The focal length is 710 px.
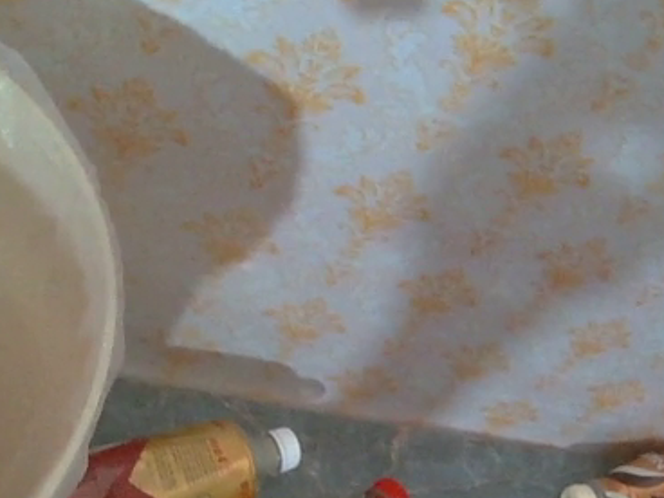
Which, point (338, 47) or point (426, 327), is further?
point (426, 327)

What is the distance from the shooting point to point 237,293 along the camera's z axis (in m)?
0.478

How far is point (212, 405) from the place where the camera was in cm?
54.4

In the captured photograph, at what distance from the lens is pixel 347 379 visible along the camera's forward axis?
0.559m

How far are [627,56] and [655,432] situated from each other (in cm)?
43.2

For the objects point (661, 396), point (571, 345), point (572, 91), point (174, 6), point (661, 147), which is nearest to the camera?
point (174, 6)

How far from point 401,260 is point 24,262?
23.3 centimetres

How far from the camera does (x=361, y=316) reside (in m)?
0.500

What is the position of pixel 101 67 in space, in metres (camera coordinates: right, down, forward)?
(-0.107, -0.084, 0.354)

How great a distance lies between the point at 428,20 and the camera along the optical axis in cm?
33.3

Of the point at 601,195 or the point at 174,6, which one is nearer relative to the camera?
the point at 174,6

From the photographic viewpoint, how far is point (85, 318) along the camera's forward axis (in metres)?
0.228

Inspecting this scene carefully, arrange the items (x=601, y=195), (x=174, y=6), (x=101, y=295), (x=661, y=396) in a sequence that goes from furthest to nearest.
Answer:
(x=661, y=396)
(x=601, y=195)
(x=174, y=6)
(x=101, y=295)

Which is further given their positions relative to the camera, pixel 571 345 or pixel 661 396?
pixel 661 396

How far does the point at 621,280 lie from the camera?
471 millimetres

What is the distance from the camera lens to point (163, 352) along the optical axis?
0.527m

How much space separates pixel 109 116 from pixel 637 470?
0.531m

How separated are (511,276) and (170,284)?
224 mm

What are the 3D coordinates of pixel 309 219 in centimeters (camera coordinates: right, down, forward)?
(-1.2, -1.7, 42.8)

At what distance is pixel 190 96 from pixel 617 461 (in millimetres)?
548

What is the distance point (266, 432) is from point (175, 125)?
22.9 centimetres

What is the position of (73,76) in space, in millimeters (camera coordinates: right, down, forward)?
(-122, -81, 357)

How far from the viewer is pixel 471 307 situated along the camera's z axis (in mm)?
492
